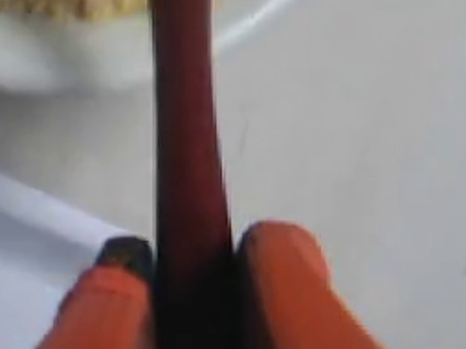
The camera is 16.0 cm above the table.
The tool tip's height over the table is 8.0 cm.
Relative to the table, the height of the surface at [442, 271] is 0.0 cm.
